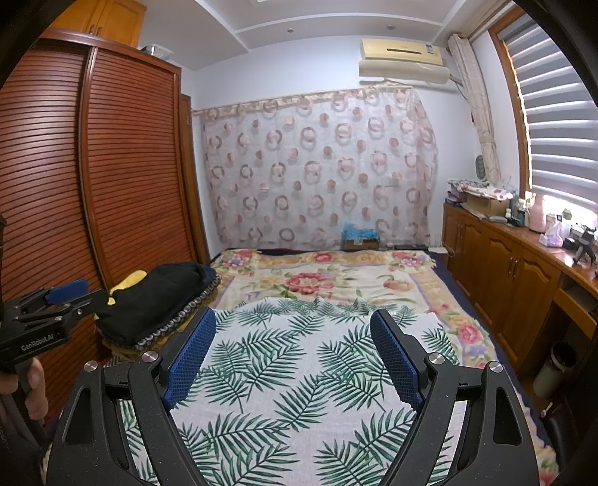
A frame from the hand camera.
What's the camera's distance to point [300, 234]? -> About 2.22 metres.
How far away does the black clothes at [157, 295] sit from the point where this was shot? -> About 0.39 metres.
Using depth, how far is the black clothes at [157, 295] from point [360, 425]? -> About 0.42 metres.
